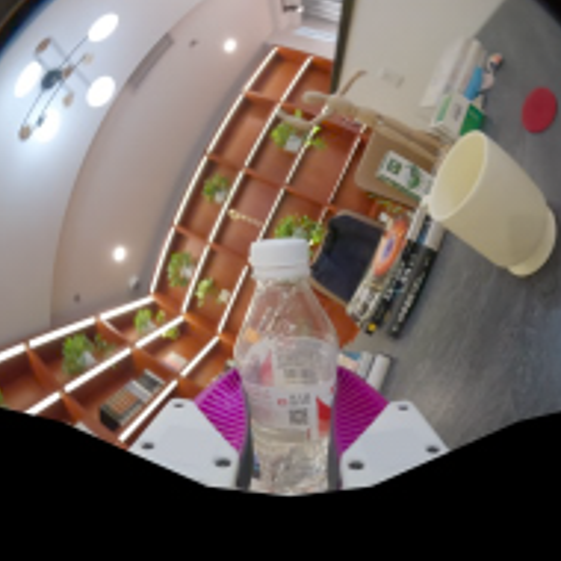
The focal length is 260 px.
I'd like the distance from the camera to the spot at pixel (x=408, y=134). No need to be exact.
0.39 m
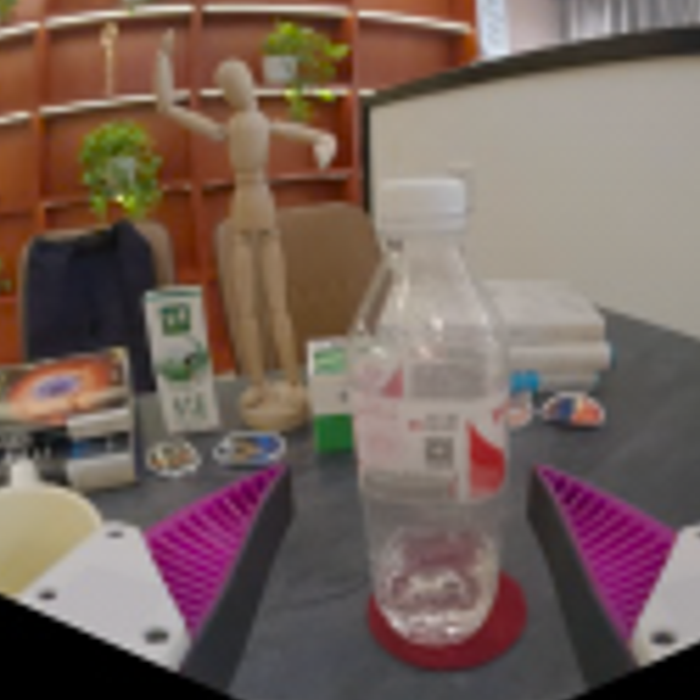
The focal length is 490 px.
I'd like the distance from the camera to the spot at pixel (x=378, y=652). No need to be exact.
0.22 m
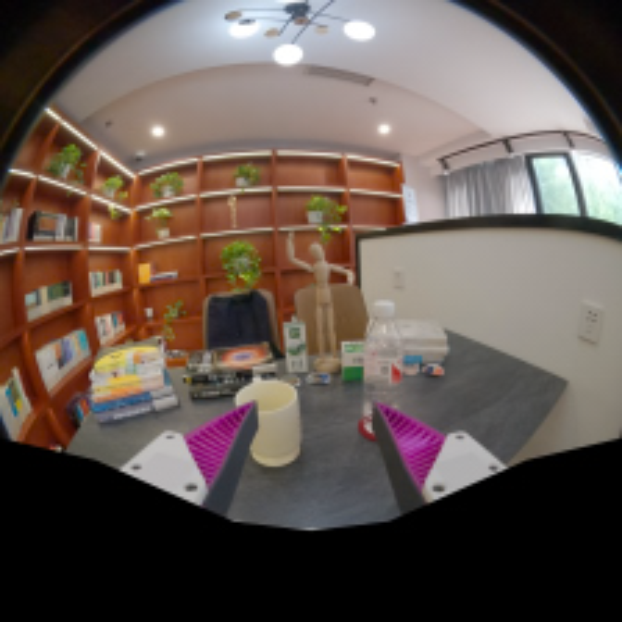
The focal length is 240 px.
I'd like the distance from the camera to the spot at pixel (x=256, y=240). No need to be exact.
2.46 m
